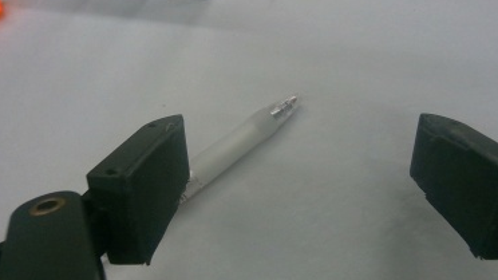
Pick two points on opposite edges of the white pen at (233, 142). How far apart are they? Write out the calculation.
Actual span ≈ 1.1 cm
Opposite edges: (227, 134), (243, 154)
Apparent span = sqrt((243 - 227)^2 + (154 - 134)^2) = 26 px
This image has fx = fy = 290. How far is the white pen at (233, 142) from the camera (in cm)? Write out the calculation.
Depth = focal length * actual span / apparent span = 290 * 1.1 / 26 = 12.3 cm
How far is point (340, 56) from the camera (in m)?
0.14
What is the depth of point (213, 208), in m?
0.12
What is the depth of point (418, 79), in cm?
13.1
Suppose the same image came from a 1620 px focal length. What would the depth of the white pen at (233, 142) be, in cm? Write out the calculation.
Depth = focal length * actual span / apparent span = 1620 * 1.1 / 26 = 68.5 cm
